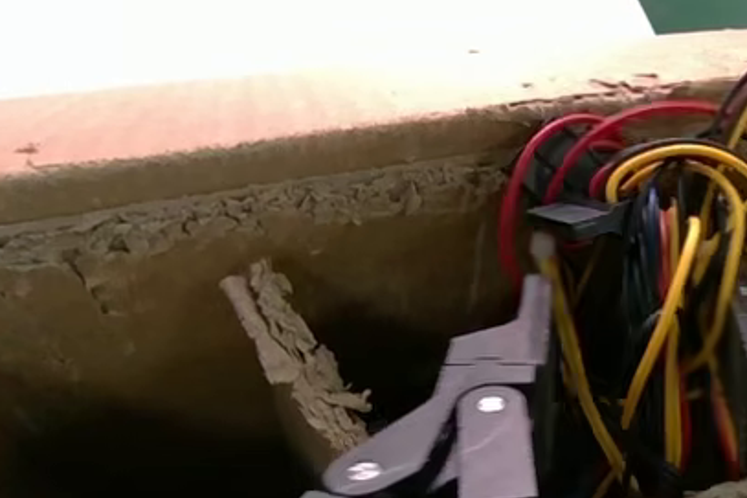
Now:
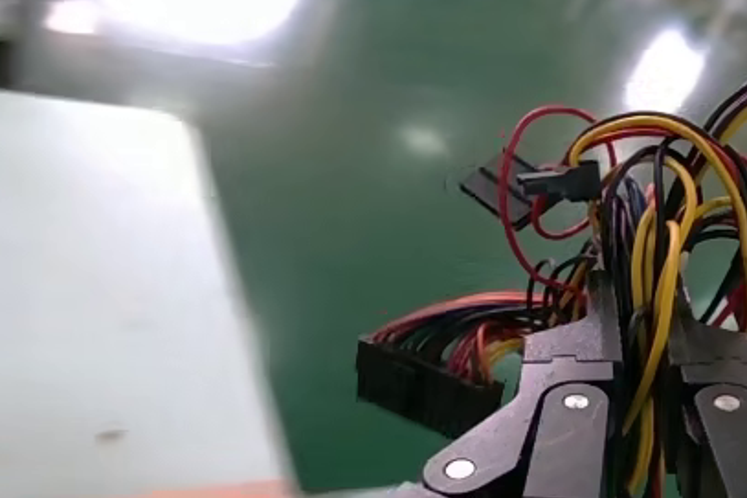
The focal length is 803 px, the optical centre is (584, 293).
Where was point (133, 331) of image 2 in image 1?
out of view
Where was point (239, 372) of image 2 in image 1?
[604, 5]
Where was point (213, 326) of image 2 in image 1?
out of view
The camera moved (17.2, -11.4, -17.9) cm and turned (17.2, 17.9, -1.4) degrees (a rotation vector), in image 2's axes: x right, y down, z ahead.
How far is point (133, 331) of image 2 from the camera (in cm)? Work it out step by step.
In image 1: out of view, so can't triangulate
Estimated depth ≈ 79.3 cm
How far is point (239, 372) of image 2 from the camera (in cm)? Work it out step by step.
In image 1: (604, 5)
Lens distortion: small
With the camera's turn undone = (604, 5) rotated by (-17.2, -17.9, 1.4) degrees = (355, 251)
Shift in y = 251 − 372 = -121 px
Pixels from centre = 251 − 293 = -42 px
Depth = (focal length × move down − pixels from centre × move ahead) ÷ shift = (803 × (-11.4) − (-42) × (-17.9)) ÷ (-121) = (-9154.2 − 751.8) ÷ (-121) = -9906 ÷ (-121) = 81.9 cm
